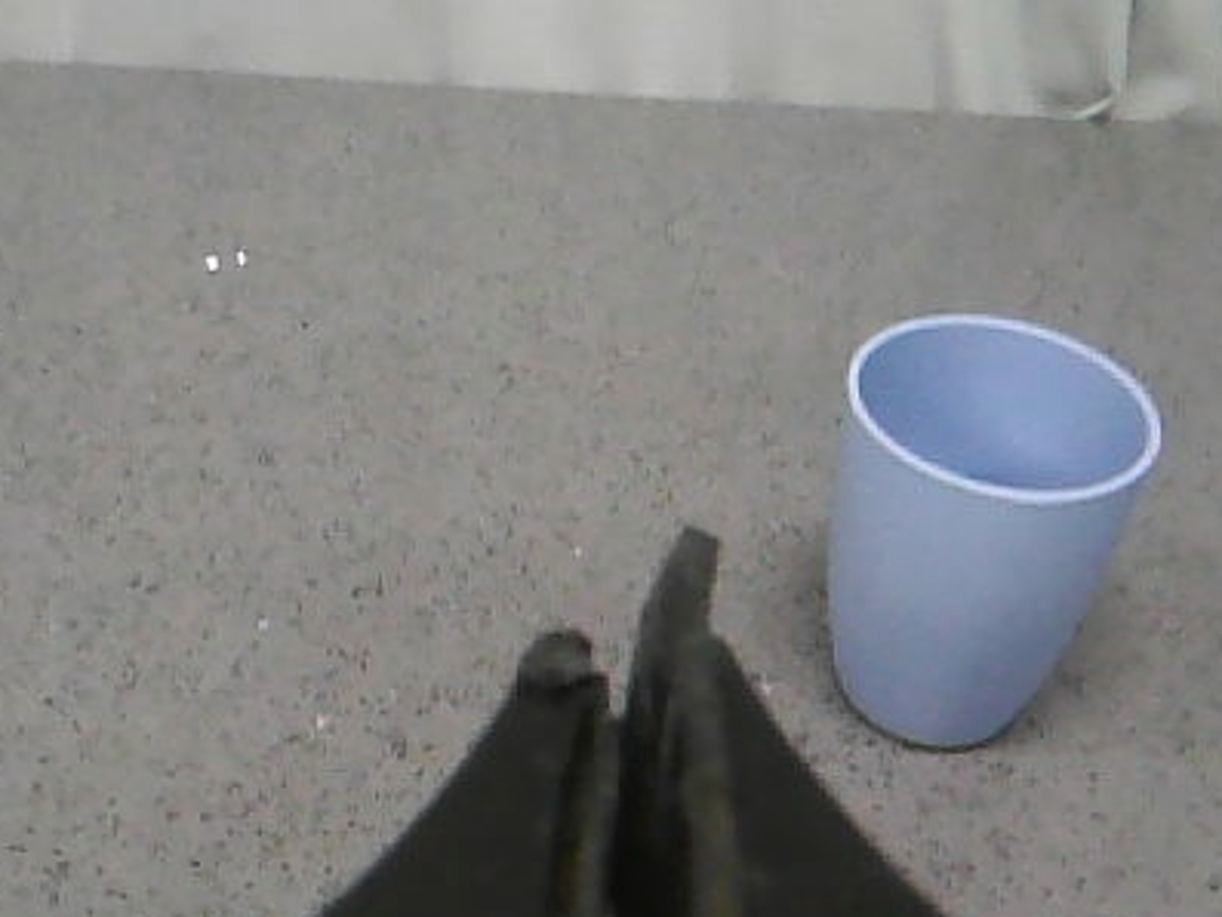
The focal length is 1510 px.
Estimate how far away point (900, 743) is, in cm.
42.9
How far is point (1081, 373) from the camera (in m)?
0.405
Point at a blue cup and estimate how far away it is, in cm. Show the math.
Position in the image: (1001, 444)
Opposite edges: (863, 714), (1043, 326)
Size in pixels = √((1043 - 863)² + (714 - 326)²) = 428 px
Real size ≈ 11.9 cm
Depth = focal length × real size / size in pixels = 1510 × 11.9 / 428 = 42.0 cm
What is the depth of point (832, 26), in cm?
75.3
